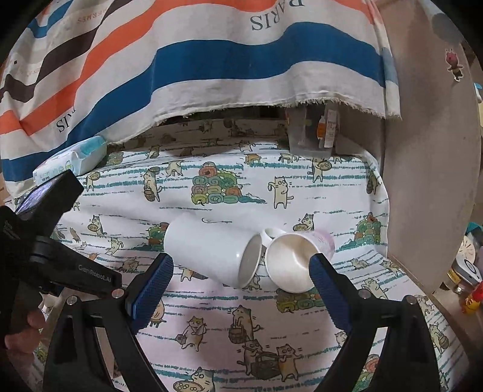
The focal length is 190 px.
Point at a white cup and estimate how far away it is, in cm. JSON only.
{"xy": [223, 252], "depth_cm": 20.1}
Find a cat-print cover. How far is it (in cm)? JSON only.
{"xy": [210, 336], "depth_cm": 15.4}
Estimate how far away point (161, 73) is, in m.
0.186
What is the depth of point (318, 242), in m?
0.204
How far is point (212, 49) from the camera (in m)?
0.187
